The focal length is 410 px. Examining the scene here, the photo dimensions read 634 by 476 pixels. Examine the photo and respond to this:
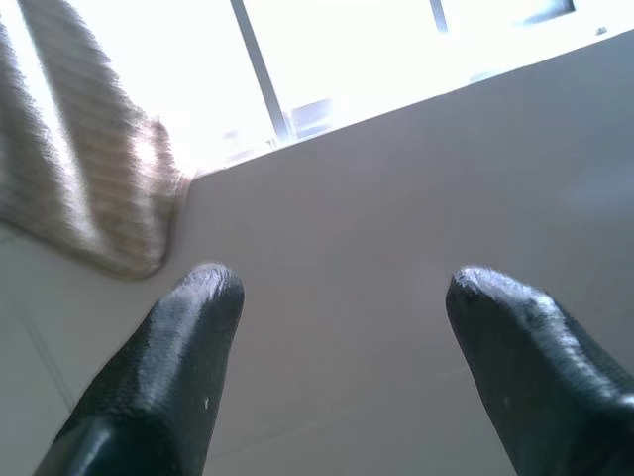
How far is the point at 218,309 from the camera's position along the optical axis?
8.4 centimetres

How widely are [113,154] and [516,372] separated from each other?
30.1cm

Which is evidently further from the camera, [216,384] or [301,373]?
[301,373]

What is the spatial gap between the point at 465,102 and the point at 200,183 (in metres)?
0.213

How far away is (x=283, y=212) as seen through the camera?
0.315m

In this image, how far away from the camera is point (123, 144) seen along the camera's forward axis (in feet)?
0.953

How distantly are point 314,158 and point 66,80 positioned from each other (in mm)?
180

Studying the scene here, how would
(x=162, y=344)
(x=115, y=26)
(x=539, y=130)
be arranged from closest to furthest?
(x=162, y=344), (x=115, y=26), (x=539, y=130)

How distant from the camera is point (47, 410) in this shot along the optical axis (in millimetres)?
336

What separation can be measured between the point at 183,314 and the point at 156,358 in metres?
0.012

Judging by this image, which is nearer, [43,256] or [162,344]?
[162,344]

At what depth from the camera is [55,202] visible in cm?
29.8

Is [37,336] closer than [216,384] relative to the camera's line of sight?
No

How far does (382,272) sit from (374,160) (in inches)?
3.57

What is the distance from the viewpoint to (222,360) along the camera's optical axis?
0.291ft

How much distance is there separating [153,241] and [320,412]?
0.201 metres

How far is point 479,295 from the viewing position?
86 millimetres

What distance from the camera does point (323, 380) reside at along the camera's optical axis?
344 mm

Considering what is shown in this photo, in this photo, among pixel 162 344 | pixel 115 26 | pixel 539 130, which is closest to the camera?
pixel 162 344

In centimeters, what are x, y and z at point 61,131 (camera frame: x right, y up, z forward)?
(-18.7, 7.9, 28.9)

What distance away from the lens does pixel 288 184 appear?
0.312 meters

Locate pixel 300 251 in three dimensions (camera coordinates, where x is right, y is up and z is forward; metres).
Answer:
(-0.015, -0.009, 0.322)

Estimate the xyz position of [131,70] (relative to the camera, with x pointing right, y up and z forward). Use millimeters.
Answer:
(-135, 122, 286)
